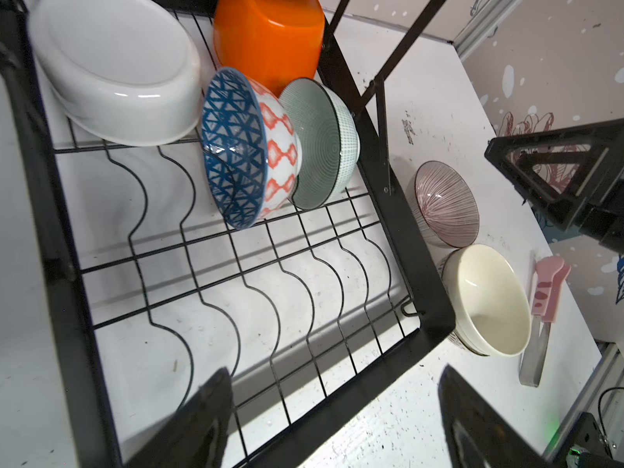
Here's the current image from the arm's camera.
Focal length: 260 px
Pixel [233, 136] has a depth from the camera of 26.1 centimeters.
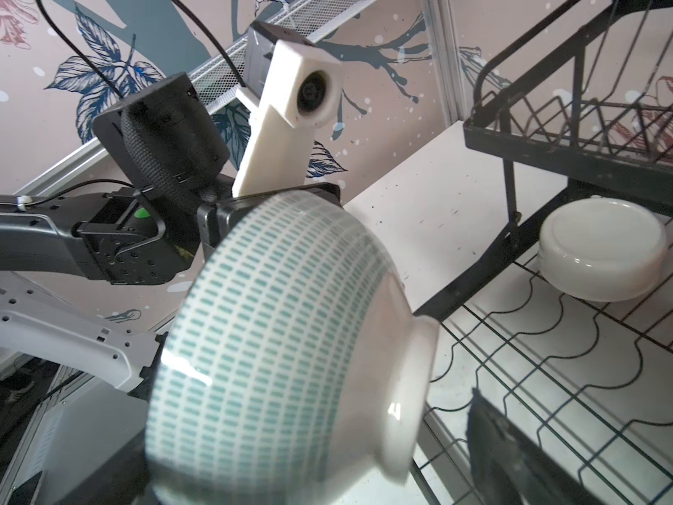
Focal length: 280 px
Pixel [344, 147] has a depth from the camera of 70.3 centimeters.
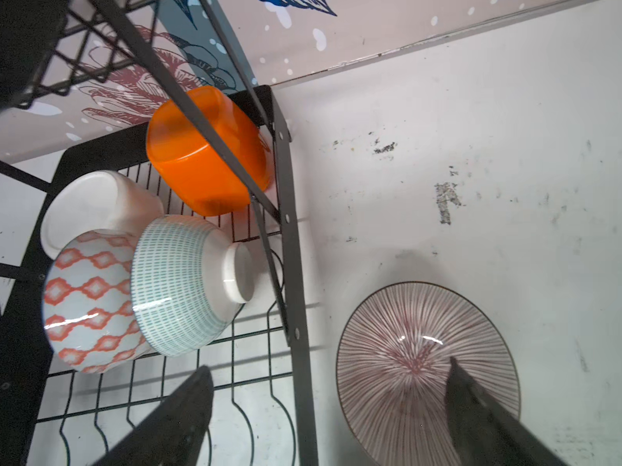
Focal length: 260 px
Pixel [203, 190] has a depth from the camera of 27.1 centimeters.
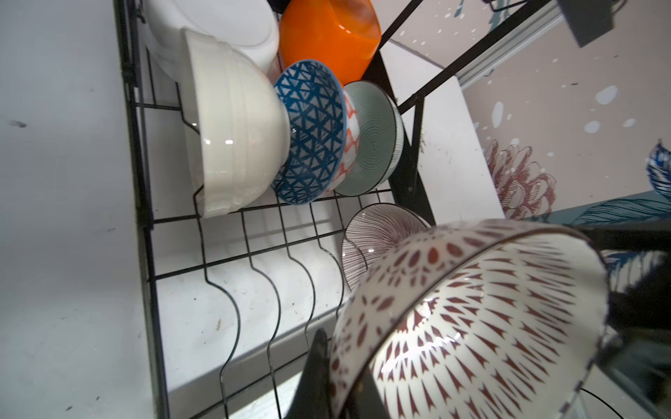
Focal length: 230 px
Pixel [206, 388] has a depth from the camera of 18.0 centimeters.
